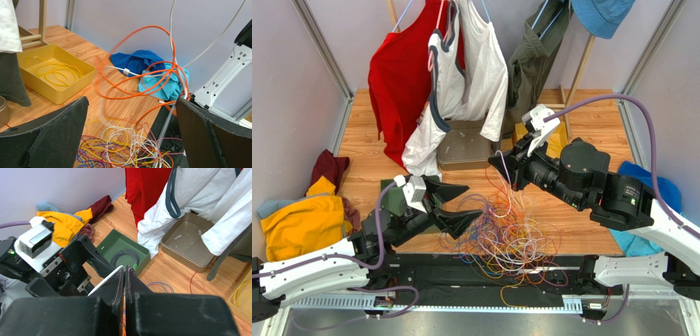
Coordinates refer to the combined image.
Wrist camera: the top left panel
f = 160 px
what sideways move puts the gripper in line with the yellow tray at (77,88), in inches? Approximately 7.1 in to the left.
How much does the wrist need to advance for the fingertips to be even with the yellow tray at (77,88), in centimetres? Approx. 22.8 cm.
